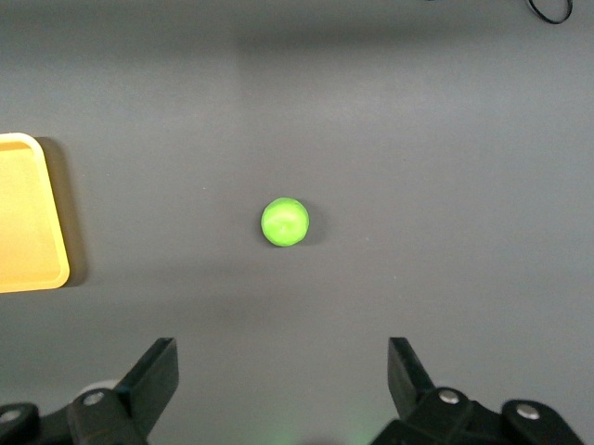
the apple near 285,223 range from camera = 21.7 in
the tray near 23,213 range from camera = 24.4 in
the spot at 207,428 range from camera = 27.8 in
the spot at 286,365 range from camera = 26.7 in
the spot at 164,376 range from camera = 5.5 in
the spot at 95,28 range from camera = 22.2 in
